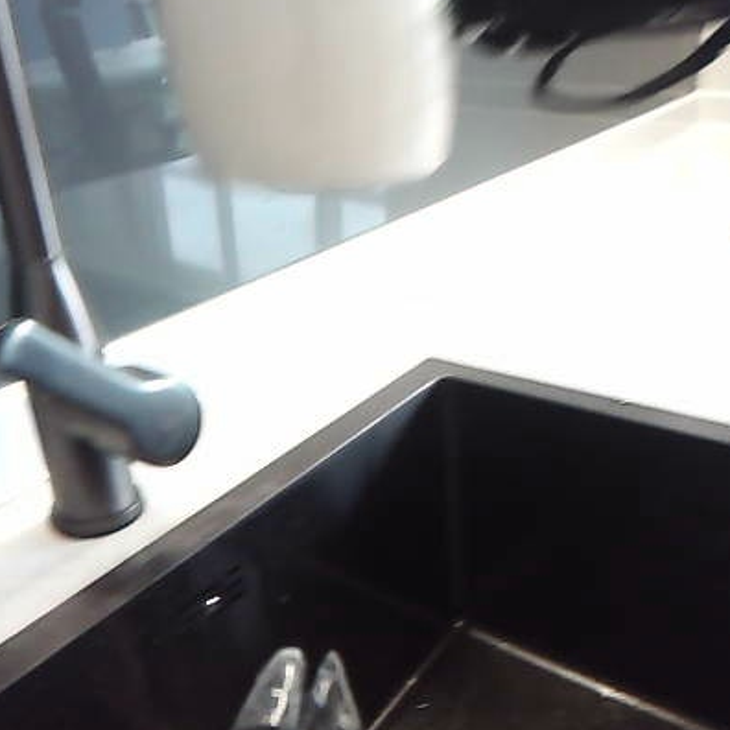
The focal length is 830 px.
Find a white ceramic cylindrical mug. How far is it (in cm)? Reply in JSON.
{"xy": [306, 23], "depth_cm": 22.2}
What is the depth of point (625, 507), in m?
0.513
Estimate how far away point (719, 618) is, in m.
0.498
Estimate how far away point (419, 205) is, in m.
0.775
